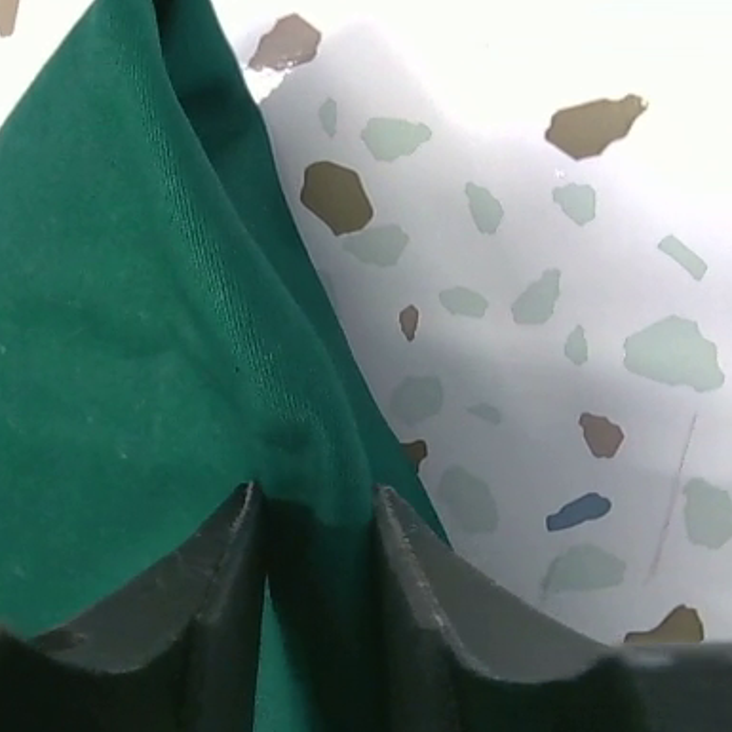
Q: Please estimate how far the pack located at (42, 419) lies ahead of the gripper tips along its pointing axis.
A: 3.7 cm
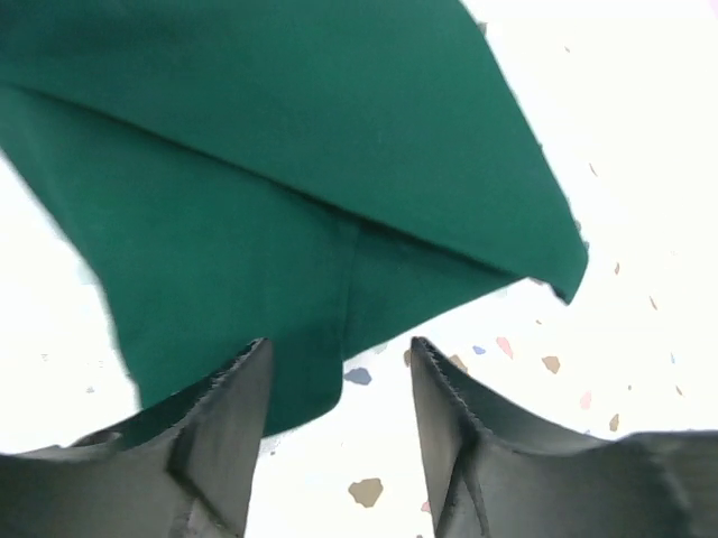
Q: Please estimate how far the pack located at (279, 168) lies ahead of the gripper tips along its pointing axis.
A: 7.1 cm
